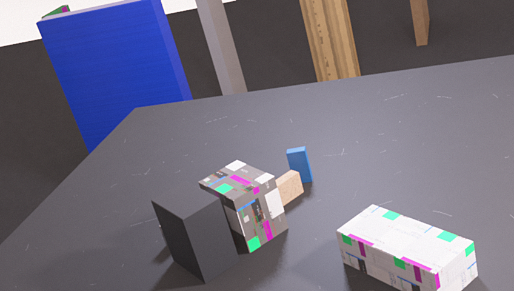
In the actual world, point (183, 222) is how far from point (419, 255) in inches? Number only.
11.0

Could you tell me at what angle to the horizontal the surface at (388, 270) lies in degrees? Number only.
90

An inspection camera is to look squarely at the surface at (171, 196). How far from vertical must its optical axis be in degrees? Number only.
0

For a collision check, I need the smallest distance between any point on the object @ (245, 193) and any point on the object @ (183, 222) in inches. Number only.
0.7

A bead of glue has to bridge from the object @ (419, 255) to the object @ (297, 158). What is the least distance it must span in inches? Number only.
7.4

